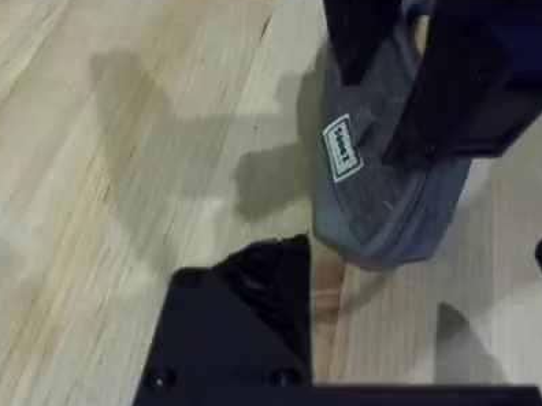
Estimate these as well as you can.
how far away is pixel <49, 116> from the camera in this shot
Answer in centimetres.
32.0 centimetres.
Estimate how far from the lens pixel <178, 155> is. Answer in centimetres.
31.6 centimetres.
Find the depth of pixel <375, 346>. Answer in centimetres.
26.9 centimetres.
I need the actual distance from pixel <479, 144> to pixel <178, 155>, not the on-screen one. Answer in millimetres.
194 millimetres.
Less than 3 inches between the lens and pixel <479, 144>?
No.
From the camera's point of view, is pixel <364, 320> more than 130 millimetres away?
Yes.
